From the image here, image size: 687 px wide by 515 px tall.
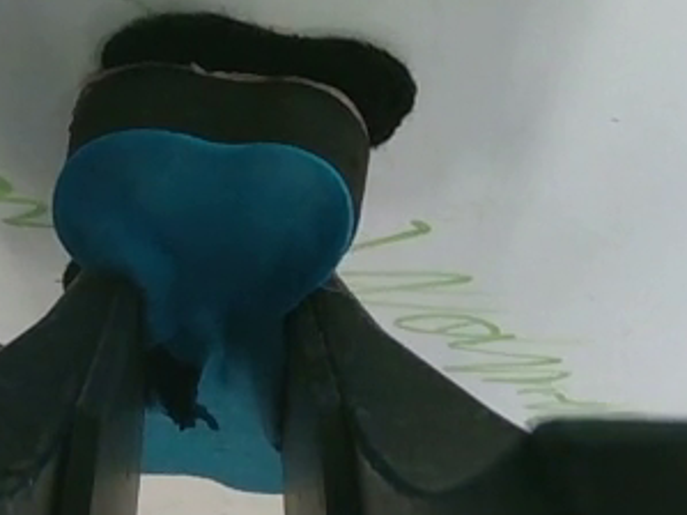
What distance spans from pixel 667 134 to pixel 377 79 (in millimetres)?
39

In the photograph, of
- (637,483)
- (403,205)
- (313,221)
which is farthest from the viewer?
(403,205)

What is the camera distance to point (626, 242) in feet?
0.517

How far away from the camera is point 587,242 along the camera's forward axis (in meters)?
0.158

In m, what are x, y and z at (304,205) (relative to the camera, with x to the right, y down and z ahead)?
(-0.005, -0.006, 0.111)

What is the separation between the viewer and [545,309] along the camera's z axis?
0.179m

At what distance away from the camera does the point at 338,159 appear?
0.367 ft

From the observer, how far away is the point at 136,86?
113 mm

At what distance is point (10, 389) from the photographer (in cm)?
8.8

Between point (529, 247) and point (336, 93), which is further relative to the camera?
point (529, 247)

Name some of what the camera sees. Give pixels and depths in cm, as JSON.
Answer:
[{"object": "small blue-black eraser", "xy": [201, 210], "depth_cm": 11.1}]

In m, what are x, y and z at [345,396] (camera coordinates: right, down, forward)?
(0.000, 0.012, 0.090)

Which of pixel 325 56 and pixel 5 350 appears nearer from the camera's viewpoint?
pixel 5 350

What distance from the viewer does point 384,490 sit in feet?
0.206

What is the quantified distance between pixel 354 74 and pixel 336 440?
2.12 inches

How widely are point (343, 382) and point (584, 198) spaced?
67mm

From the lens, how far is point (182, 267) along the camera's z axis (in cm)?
11.6
